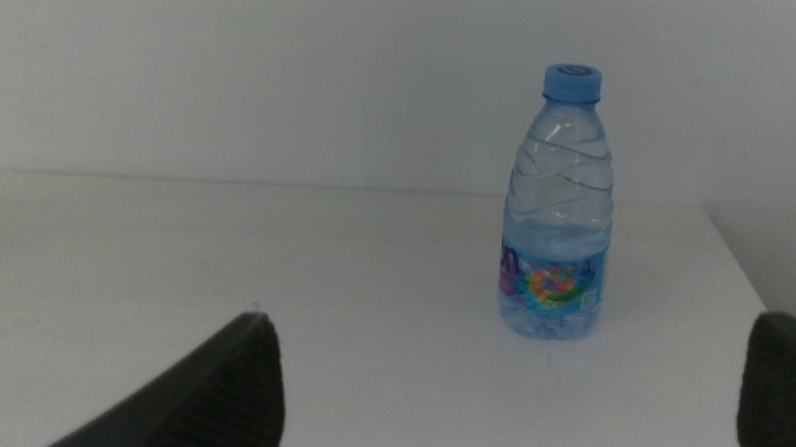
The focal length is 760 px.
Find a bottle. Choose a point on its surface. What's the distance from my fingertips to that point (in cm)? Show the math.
Where the fingertips would meet: pixel (515, 370), depth ≈ 11.9 cm
Bottle: pixel (557, 211), depth ≈ 43.7 cm
Forward = object depth - fingertip depth = 43.7 - 11.9 = 31.8 cm
Right of the fingertips ≈ 4.2 cm
Down from the fingertips ≈ -0.7 cm
Distance = √(forward² + right² + down²) = √(31.8² + 4.2² + (-0.7)²) = 32.1 cm
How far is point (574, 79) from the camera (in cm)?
41.9
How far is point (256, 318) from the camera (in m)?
0.112
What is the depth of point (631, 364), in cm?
46.2
